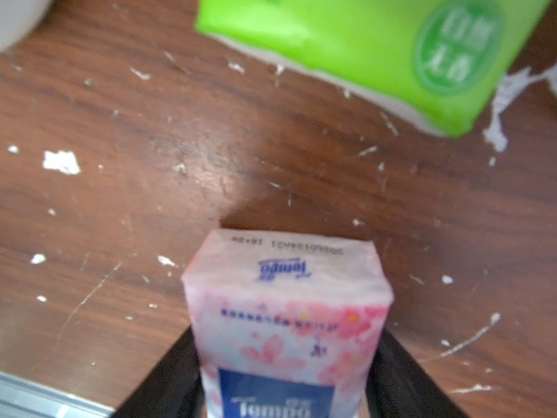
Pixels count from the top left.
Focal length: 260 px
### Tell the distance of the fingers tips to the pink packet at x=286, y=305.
3.9 cm.

